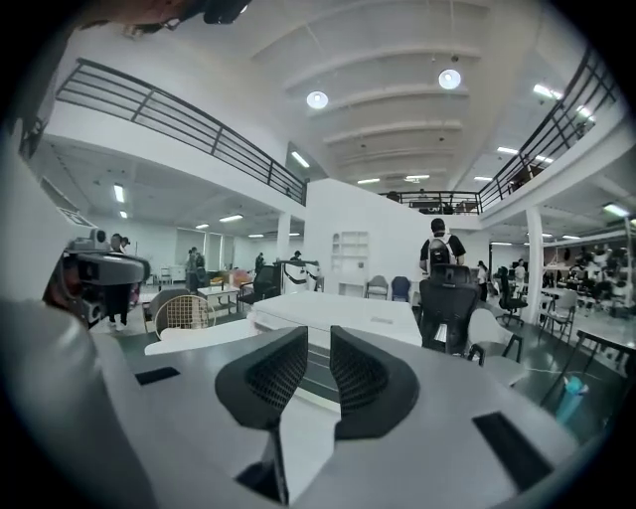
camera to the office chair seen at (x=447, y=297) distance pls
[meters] 0.96m
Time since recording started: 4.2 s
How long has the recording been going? 4.2 seconds
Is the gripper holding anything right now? No, it's empty.
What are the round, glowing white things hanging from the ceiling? They are pendant lamps.
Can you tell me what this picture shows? A wide-angle view past a gripper's two dark jaws into a large, bright white hall with tables, chairs, several people and a railed upper level.
